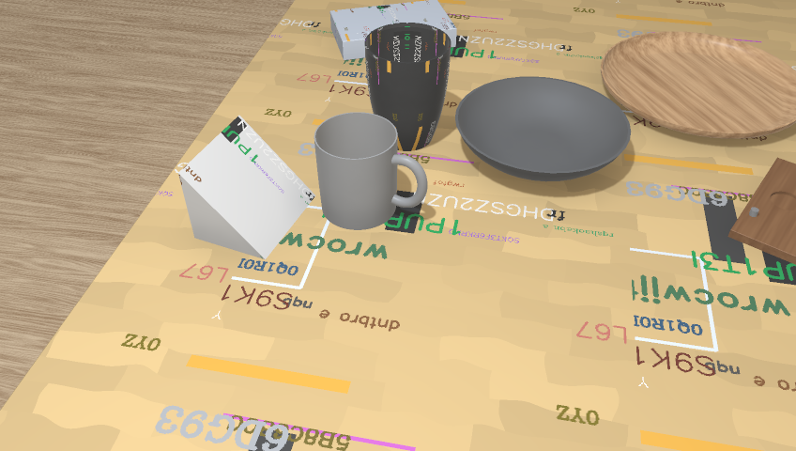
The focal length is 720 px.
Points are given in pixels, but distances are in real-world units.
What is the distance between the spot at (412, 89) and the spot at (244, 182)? 19.3 centimeters
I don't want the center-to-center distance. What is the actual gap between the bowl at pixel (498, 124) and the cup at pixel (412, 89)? 1.5 centimeters
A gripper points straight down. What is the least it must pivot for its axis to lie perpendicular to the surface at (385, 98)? 85°
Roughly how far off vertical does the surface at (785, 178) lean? 90°
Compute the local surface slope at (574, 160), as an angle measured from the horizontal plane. 2°
